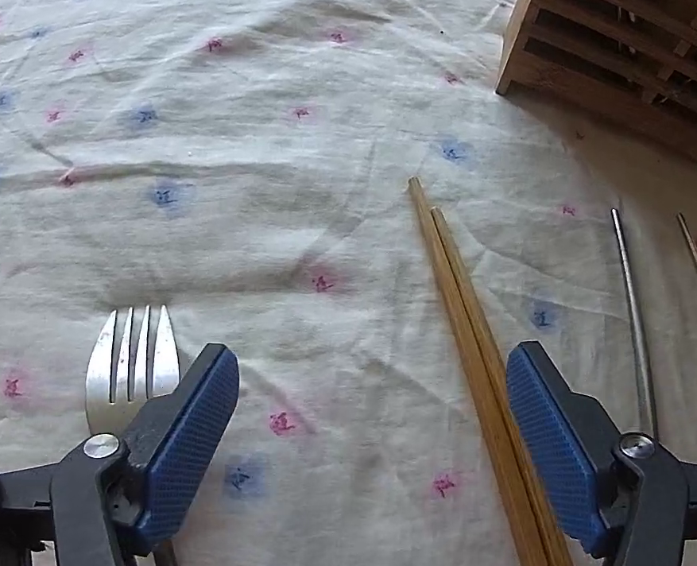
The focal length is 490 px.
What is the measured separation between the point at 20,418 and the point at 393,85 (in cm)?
19.3

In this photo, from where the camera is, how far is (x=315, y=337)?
0.484ft

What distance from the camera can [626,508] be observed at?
6.6 cm

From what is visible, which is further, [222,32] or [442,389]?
[222,32]

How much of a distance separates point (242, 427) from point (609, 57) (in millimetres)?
199

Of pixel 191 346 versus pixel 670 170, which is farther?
pixel 670 170

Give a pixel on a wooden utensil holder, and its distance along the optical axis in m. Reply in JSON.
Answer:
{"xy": [679, 20], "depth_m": 0.143}

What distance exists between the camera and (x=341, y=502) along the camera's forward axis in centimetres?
12.7

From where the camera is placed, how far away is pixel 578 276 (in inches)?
6.61

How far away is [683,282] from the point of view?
0.173 m

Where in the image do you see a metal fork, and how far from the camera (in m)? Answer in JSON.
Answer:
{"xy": [134, 370], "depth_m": 0.129}

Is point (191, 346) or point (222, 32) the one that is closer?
point (191, 346)

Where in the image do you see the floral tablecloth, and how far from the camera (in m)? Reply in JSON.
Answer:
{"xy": [234, 60], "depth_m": 0.196}

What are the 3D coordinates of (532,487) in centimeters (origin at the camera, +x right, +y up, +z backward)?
(5.4, -6.3, -13.2)

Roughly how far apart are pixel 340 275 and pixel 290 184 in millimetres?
39

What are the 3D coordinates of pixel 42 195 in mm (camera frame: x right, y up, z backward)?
(-115, 29, -156)

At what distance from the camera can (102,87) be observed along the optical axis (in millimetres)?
181

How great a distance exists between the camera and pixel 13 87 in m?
0.177

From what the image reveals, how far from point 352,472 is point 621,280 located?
0.402 feet

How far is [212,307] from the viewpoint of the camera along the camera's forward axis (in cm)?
14.7
